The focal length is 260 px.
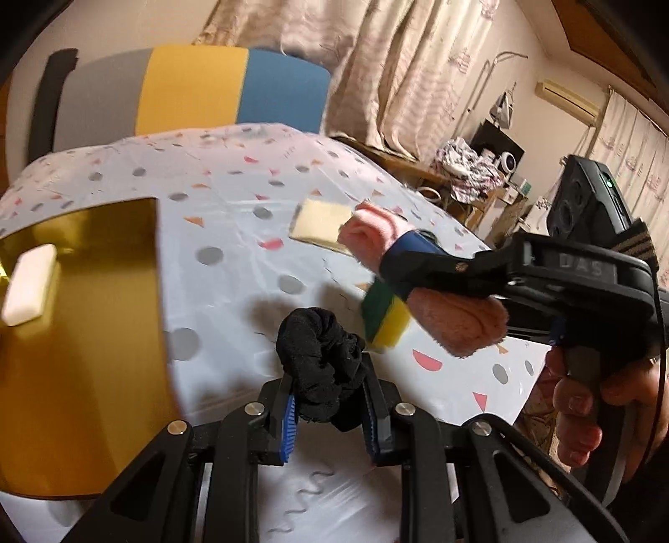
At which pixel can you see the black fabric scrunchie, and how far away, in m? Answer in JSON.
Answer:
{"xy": [322, 355], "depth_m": 0.095}

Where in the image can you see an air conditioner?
[568, 99]

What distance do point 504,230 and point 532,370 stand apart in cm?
263.6

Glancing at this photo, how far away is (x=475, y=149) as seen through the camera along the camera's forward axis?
1.835 m

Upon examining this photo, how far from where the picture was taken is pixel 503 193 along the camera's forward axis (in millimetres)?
1699

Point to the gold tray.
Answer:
(84, 326)

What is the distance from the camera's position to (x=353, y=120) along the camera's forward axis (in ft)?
3.426

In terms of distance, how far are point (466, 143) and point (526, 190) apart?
1.026 metres

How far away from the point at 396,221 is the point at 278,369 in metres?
0.139

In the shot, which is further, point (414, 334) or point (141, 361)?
point (414, 334)

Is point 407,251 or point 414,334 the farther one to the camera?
point 414,334

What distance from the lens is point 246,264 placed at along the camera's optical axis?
0.272m

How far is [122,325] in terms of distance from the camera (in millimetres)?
165

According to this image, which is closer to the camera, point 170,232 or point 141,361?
point 141,361

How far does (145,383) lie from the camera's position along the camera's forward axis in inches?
5.62

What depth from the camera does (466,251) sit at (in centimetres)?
53.1

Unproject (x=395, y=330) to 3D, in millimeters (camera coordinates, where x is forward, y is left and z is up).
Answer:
(230, -61, -36)

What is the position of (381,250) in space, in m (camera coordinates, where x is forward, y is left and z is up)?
(0.142, -0.030, 0.023)

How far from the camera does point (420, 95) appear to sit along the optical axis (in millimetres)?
1039

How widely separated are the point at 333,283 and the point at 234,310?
0.123m
